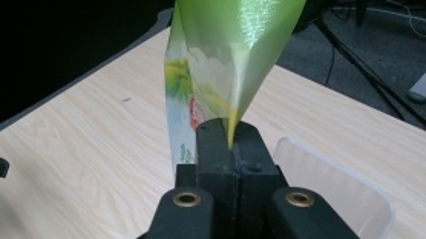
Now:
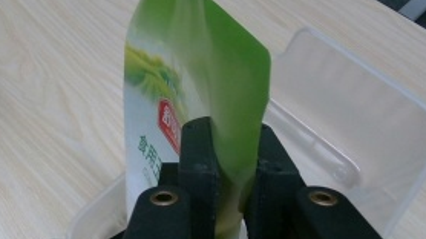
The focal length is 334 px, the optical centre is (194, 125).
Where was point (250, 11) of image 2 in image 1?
[252, 120]
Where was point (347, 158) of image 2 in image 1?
hidden
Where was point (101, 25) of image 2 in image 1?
[139, 141]
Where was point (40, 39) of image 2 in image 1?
[94, 156]
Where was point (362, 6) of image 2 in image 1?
[343, 107]
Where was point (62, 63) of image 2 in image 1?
[110, 173]
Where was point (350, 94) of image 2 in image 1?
[326, 182]
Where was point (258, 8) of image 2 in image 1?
[258, 117]
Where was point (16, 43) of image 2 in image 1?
[77, 161]
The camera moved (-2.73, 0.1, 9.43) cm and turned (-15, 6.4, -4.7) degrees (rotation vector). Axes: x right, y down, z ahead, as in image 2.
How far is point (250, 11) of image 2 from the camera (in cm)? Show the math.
In image 1: (252, 120)
Lens distortion: small
With the camera's turn undone = (252, 120) rotated by (15, -6.4, 4.7) degrees = (219, 34)
Shift in x = 219 - 250 = -31 px
Pixels from centre = 219 - 194 = 25 px
Depth = (focal length * move right - pixels from centre * move ahead) / shift = (334 * (-2.73) - 25 * 9.43) / (-31) = (-911.82 - 235.75) / (-31) = -1147.57 / (-31) = 37.0 cm
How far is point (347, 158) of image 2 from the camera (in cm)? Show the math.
In image 1: hidden, so can't triangulate
Depth by eye ≈ 29.5 cm
